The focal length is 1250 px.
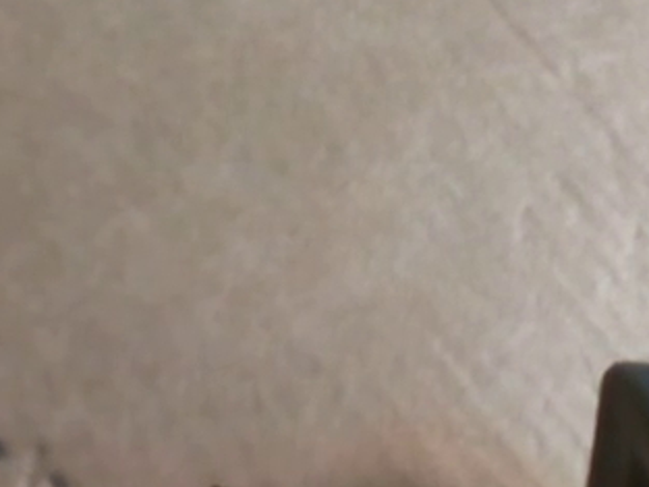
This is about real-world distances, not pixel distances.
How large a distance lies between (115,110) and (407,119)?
0.036 m

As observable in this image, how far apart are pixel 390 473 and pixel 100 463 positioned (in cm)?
2.9

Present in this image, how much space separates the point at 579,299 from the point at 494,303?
1.1cm

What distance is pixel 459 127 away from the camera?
0.492ft

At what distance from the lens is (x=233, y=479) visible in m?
0.117

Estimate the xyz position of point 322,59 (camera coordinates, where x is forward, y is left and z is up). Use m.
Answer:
(0.146, 0.000, 0.022)

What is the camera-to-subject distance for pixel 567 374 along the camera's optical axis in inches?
5.47

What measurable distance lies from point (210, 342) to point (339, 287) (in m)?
0.017

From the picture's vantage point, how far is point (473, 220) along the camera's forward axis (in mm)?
144

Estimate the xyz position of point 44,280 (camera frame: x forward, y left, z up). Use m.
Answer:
(0.119, 0.027, -0.004)

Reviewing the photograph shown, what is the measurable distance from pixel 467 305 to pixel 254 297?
25mm

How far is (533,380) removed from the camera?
13.7cm

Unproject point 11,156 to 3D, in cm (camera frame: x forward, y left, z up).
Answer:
(12.4, 3.1, 0.9)

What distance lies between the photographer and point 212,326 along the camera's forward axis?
0.124m

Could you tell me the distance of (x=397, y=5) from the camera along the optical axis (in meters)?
0.156

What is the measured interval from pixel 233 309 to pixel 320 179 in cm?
2.0

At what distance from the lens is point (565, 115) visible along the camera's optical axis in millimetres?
158

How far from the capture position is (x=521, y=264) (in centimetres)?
14.4
